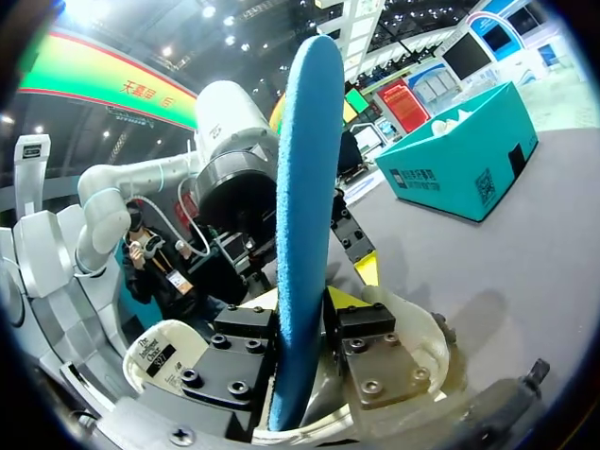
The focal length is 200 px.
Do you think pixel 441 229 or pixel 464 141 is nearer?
pixel 464 141

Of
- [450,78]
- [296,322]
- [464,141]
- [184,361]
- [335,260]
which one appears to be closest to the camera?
[296,322]

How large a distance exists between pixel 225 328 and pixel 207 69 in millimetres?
6675

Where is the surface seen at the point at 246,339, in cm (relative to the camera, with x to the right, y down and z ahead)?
(-2.3, 4.8, 7.2)

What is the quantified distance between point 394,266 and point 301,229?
282 mm

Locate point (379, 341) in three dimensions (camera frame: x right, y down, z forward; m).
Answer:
(0.031, 0.047, 0.066)

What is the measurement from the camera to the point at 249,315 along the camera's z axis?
8.2 cm

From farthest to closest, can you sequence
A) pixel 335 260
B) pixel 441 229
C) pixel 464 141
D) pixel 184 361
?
pixel 335 260 → pixel 441 229 → pixel 464 141 → pixel 184 361

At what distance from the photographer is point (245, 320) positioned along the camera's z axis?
0.256 feet

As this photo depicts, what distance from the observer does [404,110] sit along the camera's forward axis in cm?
568.3

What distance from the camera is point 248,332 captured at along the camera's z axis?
74 millimetres

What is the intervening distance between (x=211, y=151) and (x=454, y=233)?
0.356 meters

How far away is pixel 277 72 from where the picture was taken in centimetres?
561.0

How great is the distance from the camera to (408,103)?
18.134 ft

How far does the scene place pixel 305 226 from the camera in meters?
0.072

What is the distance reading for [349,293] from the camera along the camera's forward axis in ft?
1.060

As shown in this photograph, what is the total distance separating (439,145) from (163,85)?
6.376 metres

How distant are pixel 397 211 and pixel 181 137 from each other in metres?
7.100

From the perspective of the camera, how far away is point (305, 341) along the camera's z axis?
3.15 inches

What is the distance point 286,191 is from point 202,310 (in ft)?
4.618

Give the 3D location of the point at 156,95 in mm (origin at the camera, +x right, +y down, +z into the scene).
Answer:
(-4041, -3525, 3591)

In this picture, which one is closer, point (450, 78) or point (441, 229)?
point (441, 229)
